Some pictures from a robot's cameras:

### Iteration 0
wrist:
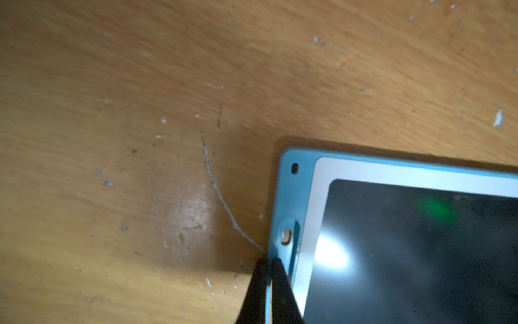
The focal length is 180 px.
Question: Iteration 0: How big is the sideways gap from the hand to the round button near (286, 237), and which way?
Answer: right: 1.1 cm


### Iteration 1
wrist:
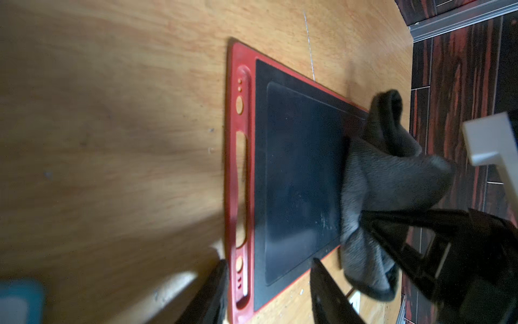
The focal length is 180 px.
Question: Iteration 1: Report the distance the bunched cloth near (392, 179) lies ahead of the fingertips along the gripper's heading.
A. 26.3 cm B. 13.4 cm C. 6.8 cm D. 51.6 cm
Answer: C

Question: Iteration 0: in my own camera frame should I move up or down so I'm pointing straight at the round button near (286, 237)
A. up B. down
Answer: A

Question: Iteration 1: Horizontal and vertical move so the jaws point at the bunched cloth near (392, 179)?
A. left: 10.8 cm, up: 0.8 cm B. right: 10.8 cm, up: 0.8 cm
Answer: B

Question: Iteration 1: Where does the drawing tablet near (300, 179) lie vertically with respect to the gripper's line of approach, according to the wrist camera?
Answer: up: 1.5 cm

